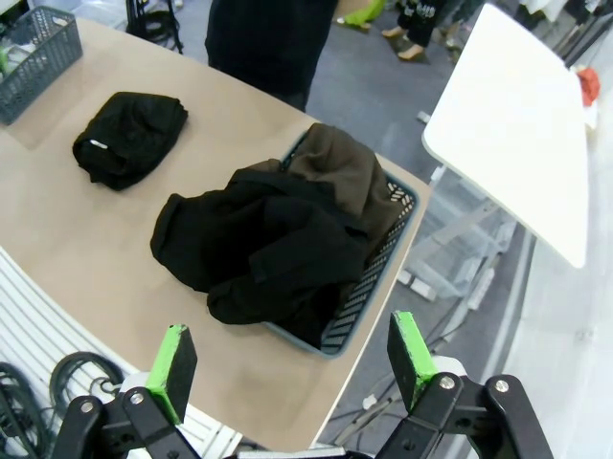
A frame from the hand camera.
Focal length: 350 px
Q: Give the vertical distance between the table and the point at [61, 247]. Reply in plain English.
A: Its height is 0 mm.
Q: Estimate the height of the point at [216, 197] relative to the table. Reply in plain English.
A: Its height is 179 mm.
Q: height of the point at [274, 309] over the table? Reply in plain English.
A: Its height is 214 mm.
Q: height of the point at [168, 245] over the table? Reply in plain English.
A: It's 132 mm up.
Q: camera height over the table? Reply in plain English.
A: The camera is at 571 mm.
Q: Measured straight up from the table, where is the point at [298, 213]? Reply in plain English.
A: It's 228 mm up.
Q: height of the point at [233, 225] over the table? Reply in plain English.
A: Its height is 187 mm.
